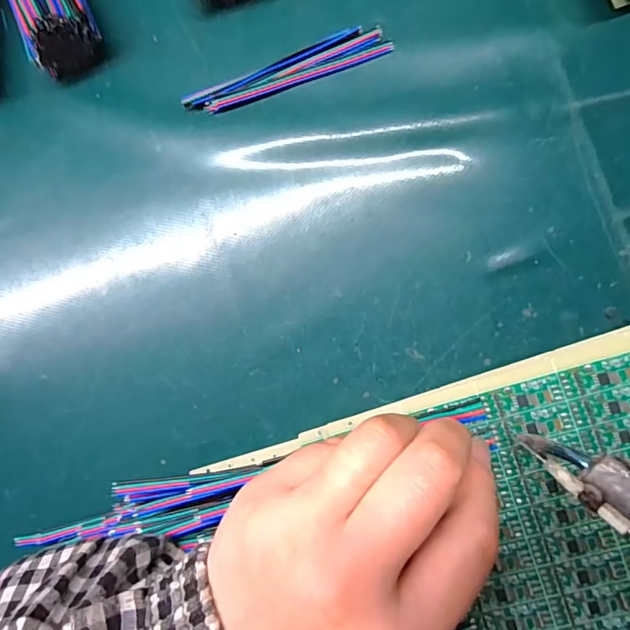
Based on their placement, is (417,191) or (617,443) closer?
(617,443)

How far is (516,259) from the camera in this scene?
237 millimetres

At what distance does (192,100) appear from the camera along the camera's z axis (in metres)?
0.251

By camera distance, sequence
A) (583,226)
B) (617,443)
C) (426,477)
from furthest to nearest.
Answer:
(583,226) → (617,443) → (426,477)

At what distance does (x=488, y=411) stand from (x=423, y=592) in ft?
0.282

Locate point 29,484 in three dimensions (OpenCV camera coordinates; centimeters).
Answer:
(-15.7, 9.3, 25.0)

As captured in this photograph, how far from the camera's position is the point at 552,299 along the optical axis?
0.235 metres

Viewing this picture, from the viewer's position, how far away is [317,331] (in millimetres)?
243

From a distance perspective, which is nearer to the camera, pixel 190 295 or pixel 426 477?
pixel 426 477

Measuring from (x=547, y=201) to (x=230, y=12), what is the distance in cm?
19.7

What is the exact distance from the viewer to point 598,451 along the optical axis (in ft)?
0.640

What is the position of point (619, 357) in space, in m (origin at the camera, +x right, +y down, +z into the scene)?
(0.122, 0.017, 0.196)

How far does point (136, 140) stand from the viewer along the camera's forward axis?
0.843 feet

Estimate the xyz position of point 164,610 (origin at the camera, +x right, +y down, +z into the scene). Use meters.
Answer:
(-0.052, 0.101, 0.158)

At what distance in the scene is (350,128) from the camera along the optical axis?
0.247 metres

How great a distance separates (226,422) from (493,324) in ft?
0.470

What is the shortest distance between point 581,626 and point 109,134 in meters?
0.321

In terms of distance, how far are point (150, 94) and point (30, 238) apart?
4.17 inches

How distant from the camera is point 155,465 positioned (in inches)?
9.70

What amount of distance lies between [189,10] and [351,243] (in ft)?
0.527

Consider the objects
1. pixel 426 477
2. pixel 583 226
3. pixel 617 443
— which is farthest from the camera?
pixel 583 226

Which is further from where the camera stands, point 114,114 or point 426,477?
point 114,114

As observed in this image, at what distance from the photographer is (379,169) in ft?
0.809
